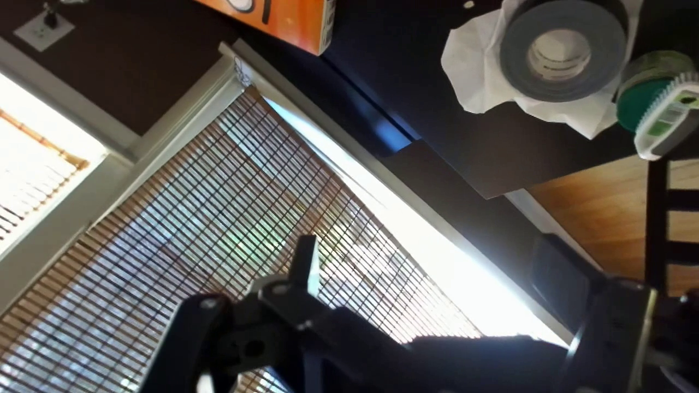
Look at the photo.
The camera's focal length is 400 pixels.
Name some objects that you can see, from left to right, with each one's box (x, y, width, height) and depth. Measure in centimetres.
bamboo window blind: [0, 88, 480, 304], 123.8 cm
bamboo window blind: [0, 109, 87, 136], 101.8 cm
white wall outlet: [14, 11, 61, 41], 98.0 cm
crumpled white paper: [441, 0, 201, 139], 64.2 cm
gray duct tape roll: [500, 0, 128, 102], 56.0 cm
green tape roll: [617, 50, 78, 82], 51.2 cm
white scrub brush: [635, 72, 64, 88], 48.3 cm
black wooden chair: [645, 152, 54, 143], 81.0 cm

